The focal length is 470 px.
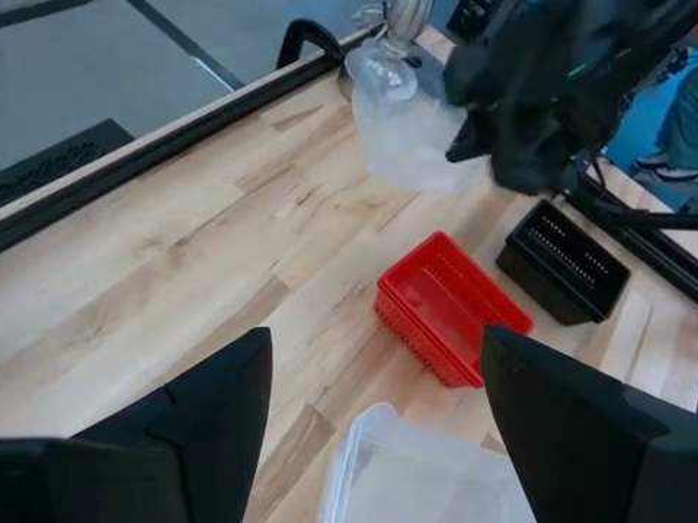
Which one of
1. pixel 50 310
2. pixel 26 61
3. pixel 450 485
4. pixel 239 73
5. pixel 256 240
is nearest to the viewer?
pixel 50 310

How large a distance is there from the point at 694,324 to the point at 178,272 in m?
0.769

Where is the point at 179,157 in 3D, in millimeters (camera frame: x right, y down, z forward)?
(-209, -128, 572)

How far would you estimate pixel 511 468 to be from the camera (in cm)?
50.8

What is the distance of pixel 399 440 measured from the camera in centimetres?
48.1

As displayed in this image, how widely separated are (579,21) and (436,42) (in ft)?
2.115

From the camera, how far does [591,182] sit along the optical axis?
0.819 metres

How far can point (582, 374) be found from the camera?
7.9cm

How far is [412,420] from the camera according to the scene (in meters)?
0.498

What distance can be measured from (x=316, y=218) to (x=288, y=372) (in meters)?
0.207

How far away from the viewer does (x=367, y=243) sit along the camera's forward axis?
0.605 m

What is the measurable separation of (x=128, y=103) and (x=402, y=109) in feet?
4.594

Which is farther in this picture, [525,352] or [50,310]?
[50,310]

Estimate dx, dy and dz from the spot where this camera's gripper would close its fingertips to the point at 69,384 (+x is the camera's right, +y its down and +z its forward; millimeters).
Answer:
(-253, 88, 293)

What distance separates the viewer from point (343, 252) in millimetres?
585

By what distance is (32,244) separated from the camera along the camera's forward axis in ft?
1.485

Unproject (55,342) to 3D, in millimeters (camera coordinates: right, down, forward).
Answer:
(-267, 73, 416)

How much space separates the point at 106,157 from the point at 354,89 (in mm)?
388

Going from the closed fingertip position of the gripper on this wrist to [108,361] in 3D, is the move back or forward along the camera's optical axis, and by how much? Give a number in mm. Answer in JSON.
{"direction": "forward", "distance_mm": 314}

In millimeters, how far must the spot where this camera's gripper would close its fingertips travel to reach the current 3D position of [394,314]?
413

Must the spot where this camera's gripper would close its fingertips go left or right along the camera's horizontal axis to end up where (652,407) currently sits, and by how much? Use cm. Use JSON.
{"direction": "right", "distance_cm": 3.7}

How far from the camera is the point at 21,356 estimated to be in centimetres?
40.0

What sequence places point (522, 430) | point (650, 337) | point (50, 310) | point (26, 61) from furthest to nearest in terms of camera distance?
1. point (26, 61)
2. point (650, 337)
3. point (50, 310)
4. point (522, 430)

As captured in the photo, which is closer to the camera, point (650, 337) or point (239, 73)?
point (650, 337)

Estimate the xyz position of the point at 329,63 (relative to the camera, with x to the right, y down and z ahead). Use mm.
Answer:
(-33, -321, 761)

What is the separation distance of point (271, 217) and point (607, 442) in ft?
1.741

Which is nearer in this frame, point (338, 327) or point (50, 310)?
point (50, 310)
